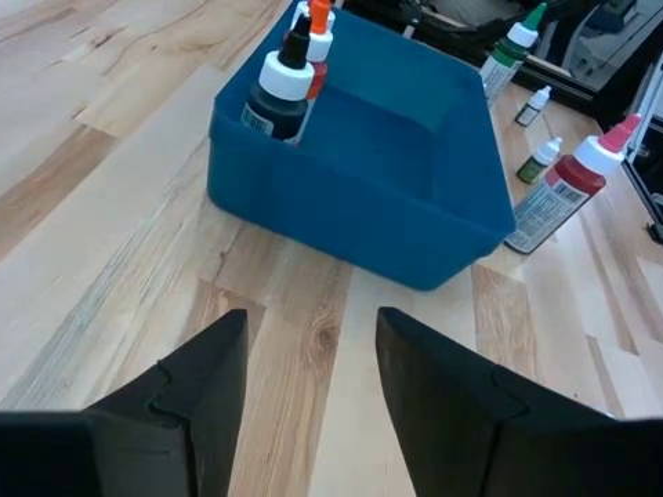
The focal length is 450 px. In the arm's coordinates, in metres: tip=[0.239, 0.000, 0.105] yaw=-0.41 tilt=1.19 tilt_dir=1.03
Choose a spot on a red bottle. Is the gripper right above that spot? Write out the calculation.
Red bottle: pixel (573, 180)
Spot straight below the gripper: (212, 490)
Error right in the picture ~ 0.218 m
Error up in the picture ~ 0.199 m
Picture right, in the arm's axes = (cos(yaw), sin(yaw)) = (cos(-0.41), sin(-0.41)) = (0.917, -0.399)
Picture up, in the arm's axes = (-sin(yaw), cos(yaw)) = (0.399, 0.917)
Move = error right * picture right + error up * picture up = 0.218 * (0.917, -0.399) + 0.199 * (0.399, 0.917) = (0.279, 0.096) m
New position = tip + move = (0.239, 0.000) + (0.279, 0.096) = (0.518, 0.096) m
Distance to move = sqrt(0.279**2 + 0.096**2) = 0.295 m
Lined up (within 0.02 m)? 0.295 >= 0.02, so no
